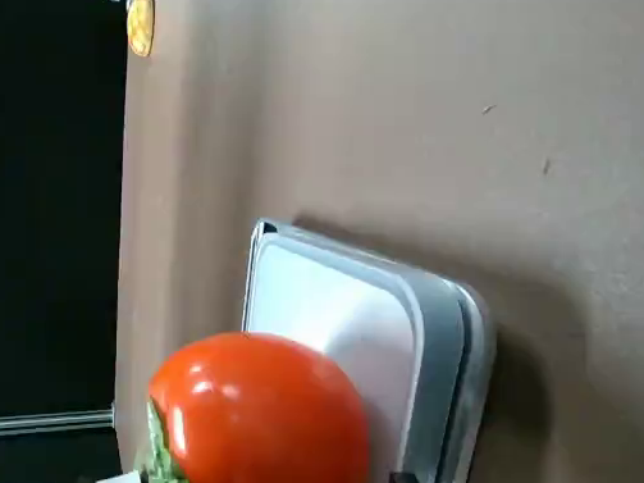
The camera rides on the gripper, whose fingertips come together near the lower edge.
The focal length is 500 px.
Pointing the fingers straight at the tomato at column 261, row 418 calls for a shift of 0.005m to the right and 0.024m up.
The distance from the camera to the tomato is 0.139m.
